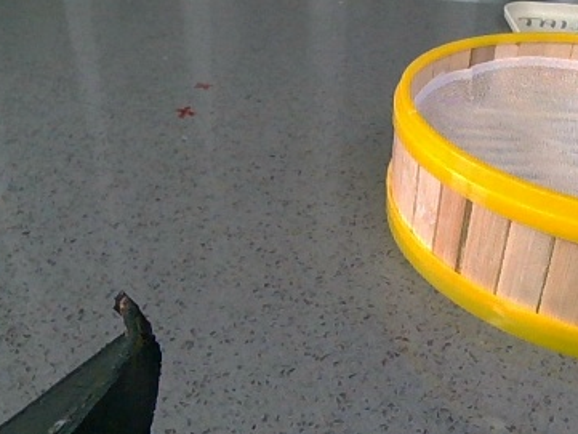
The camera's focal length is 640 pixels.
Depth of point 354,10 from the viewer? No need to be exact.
0.69 m
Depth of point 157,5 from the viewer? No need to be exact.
0.70 m
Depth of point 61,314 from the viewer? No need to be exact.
0.27 m
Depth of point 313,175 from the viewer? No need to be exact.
0.37 m
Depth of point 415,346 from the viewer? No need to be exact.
0.25 m
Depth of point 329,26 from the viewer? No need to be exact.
0.63 m
